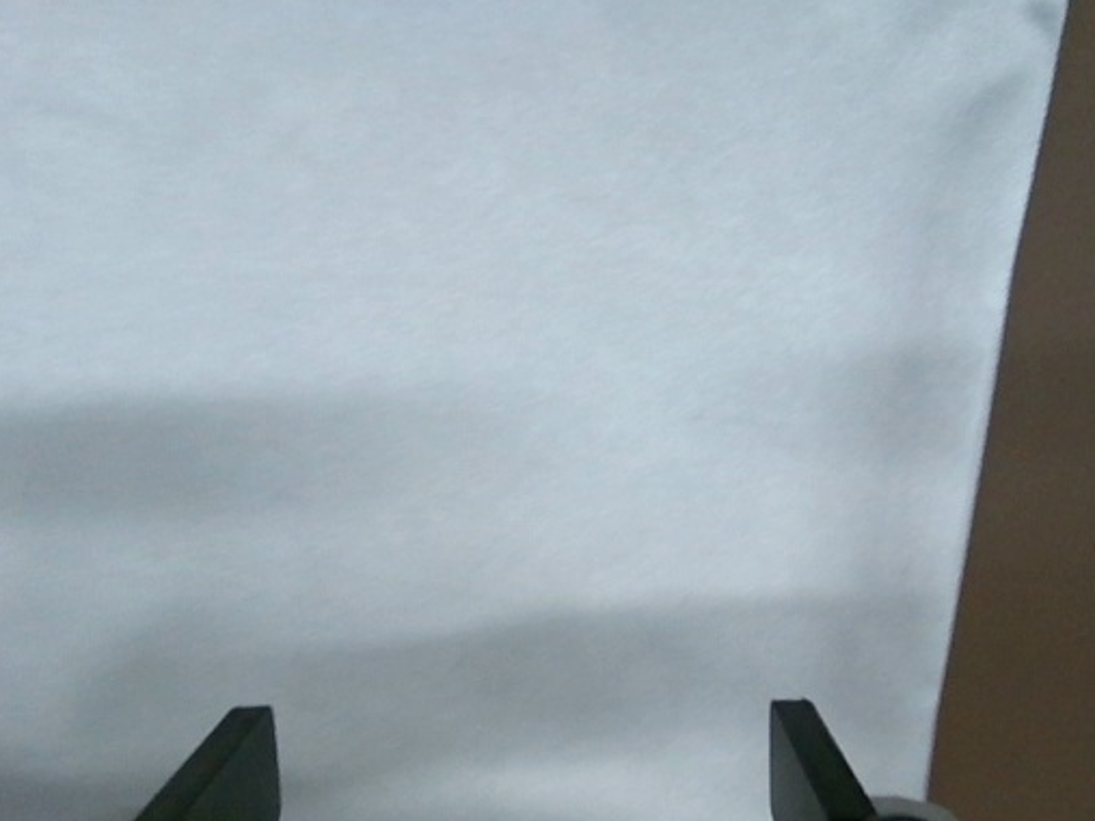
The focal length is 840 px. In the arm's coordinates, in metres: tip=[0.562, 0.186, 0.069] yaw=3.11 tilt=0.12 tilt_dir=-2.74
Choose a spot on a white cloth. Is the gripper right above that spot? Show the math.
White cloth: pixel (443, 310)
Spot straight below the gripper: (513, 615)
Offset right in the image ≈ -0.017 m
Offset up in the image ≈ 0.083 m
Image right, in the arm's axes = (cos(yaw), sin(yaw)) = (cos(3.11), sin(3.11)) = (-1.000, 0.032)
Image up, in the arm's axes = (-sin(yaw), cos(yaw)) = (-0.032, -1.000)
Move = offset right × image right + offset up × image up = -0.017 × (-1.000, 0.032) + 0.083 × (-0.032, -1.000) = (0.014, -0.084) m
New position = tip + move = (0.562, 0.186) + (0.014, -0.084) = (0.576, 0.102) m
Length of the move = √(0.014² + (-0.084)²) = 0.085 m
Lined up (within 0.02 m)? 0.085 ≥ 0.02, so no
